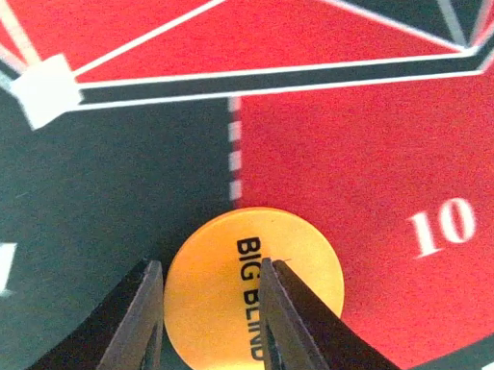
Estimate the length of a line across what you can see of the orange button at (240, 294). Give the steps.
True size ≈ 4.7 cm
Opposite edges: (175, 350), (317, 230)
Size in pixels = √((317 - 175)² + (350 - 230)²) = 186 px
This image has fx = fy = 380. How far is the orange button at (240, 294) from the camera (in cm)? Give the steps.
Distance from the camera = focal length · true size / size in pixels = 380 · 4.7 / 186 = 9.6 cm
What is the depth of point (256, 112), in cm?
9.6
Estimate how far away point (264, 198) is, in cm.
9.9
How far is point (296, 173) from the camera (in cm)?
9.9
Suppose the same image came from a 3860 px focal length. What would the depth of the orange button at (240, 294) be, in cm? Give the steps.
Distance from the camera = focal length · true size / size in pixels = 3860 · 4.7 / 186 = 97.5 cm
